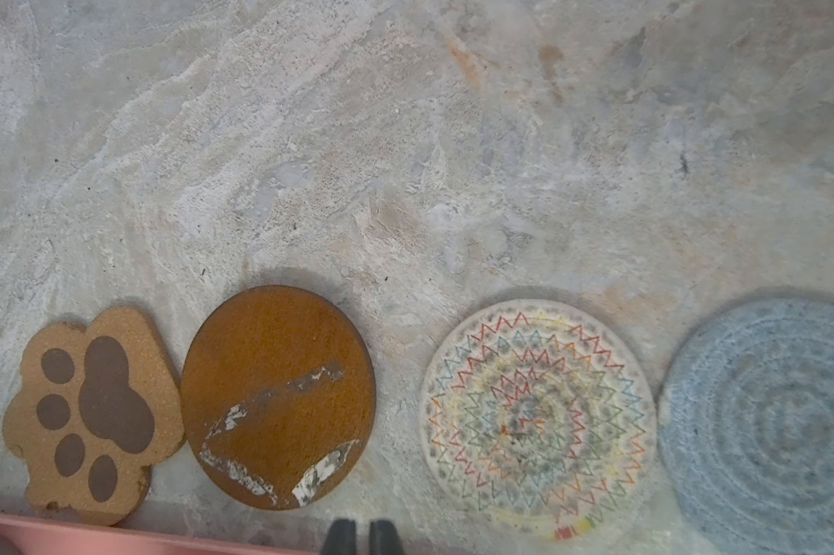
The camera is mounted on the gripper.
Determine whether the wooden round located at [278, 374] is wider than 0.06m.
Yes.
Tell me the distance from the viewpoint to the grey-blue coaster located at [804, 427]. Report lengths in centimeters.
20.7
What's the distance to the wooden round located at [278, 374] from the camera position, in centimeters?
25.8
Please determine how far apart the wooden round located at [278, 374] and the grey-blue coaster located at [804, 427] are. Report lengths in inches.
9.7
